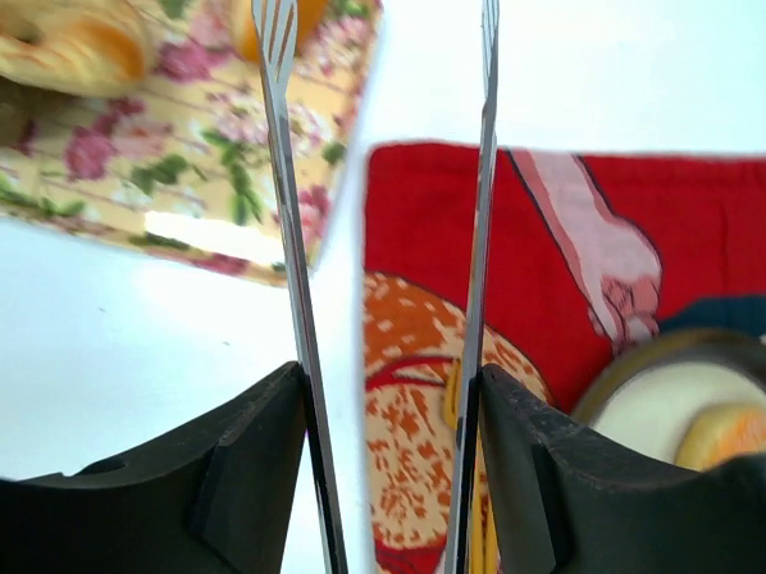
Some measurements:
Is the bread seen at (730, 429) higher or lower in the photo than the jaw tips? lower
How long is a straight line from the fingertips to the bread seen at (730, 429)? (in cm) 29.5 centimeters
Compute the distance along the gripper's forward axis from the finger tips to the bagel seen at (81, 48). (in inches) 7.0 inches
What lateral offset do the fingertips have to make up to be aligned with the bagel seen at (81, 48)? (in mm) 159 millimeters to the left
